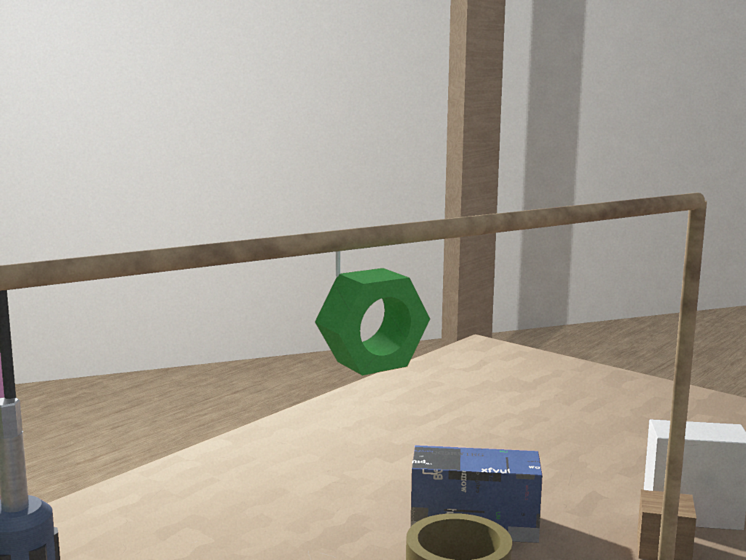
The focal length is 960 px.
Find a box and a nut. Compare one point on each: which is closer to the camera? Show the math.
Box: pixel (479, 486), depth ≈ 96.4 cm
Nut: pixel (393, 329), depth ≈ 34.0 cm
Compare the depths: 34.0 < 96.4
Answer: nut
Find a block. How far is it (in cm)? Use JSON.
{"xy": [653, 526], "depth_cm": 93.5}
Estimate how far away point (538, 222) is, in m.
0.370
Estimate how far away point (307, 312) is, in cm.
352.8
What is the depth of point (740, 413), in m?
1.322
